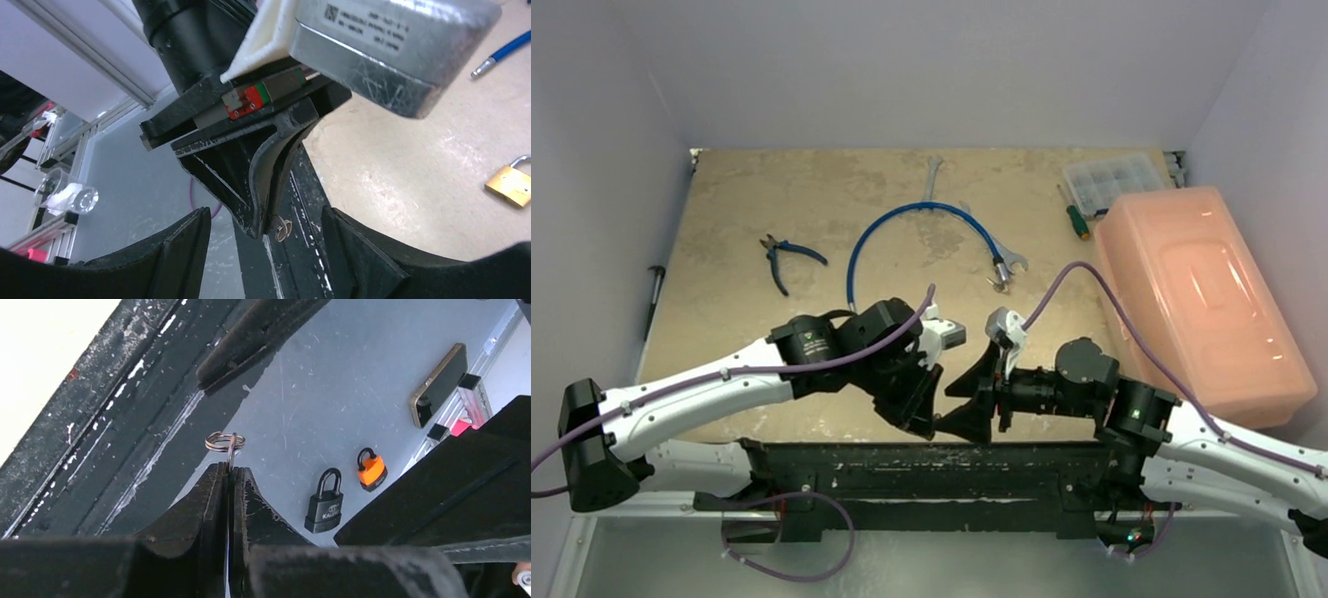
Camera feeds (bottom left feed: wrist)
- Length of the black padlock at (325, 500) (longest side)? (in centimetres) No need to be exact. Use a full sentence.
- A ruler laid along the black padlock at (325, 500) would read about 9 cm.
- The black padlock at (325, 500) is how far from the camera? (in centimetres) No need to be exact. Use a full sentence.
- The distance from the camera to the black padlock at (325, 500) is 46 cm.
